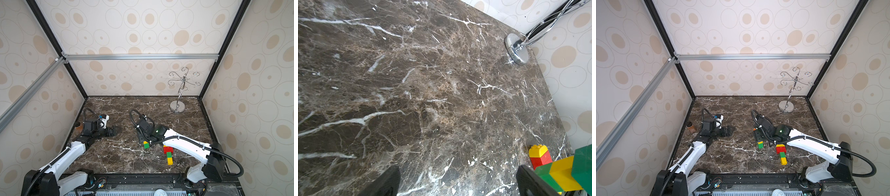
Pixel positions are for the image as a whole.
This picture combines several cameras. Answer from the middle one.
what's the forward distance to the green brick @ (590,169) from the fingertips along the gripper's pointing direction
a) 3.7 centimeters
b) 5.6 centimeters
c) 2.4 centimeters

a)

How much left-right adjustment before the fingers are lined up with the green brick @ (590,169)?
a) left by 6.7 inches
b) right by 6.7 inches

b)

